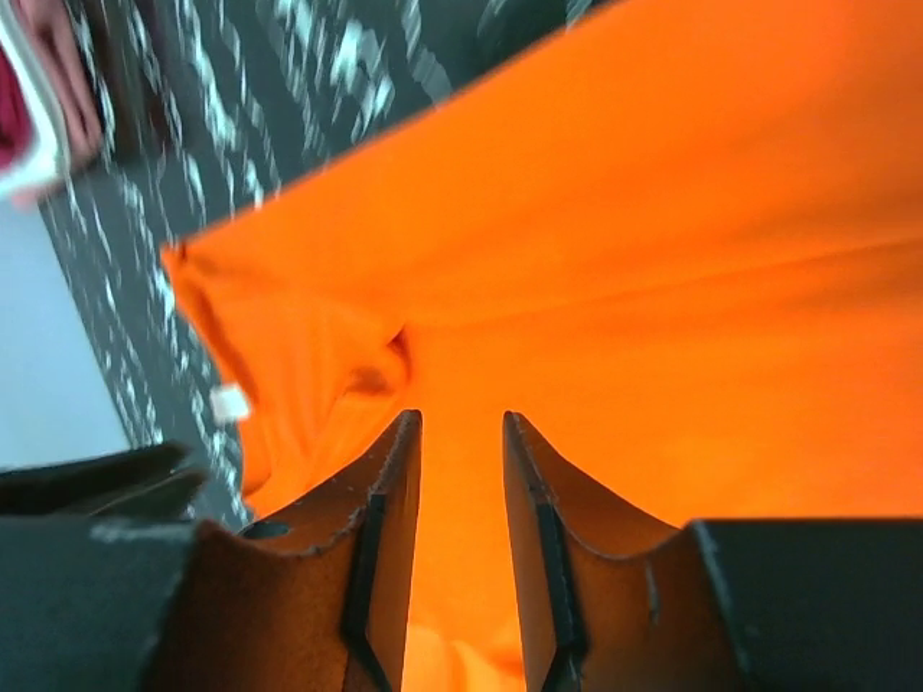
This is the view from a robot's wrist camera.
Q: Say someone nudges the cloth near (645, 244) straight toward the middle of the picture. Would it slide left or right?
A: Left.
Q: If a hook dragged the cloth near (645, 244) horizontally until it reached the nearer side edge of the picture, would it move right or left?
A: Right.
